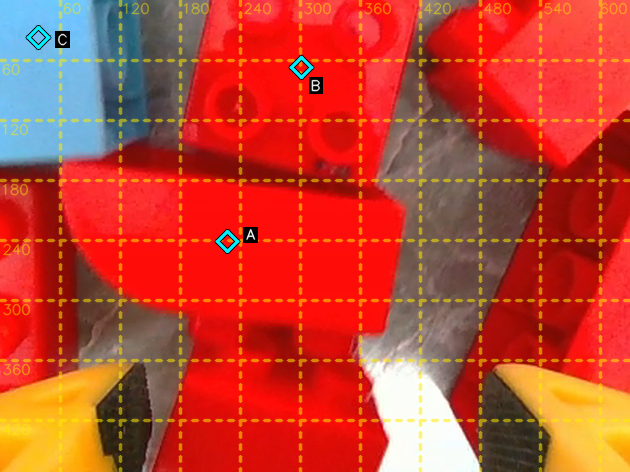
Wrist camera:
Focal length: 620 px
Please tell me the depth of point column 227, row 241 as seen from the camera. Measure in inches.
The distance between the camera and point column 227, row 241 comes out to 3.4 inches.
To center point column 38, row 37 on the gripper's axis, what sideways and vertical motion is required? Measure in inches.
The sideways and vertical offset from the gripper's axis to point column 38, row 37 is 1.4 inches to the left and 2.0 inches up.
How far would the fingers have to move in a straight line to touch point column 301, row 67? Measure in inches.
The gap between the jaw tips and point column 301, row 67 is about 1.9 inches.
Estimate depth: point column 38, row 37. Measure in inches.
The image puts point column 38, row 37 at a depth of 3.2 inches.
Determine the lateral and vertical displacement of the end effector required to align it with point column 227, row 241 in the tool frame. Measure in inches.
In the plane at right angles to the fingers, the tool must move to align with point column 227, row 241 by 0.5 inches to the left and 1.0 inches up.
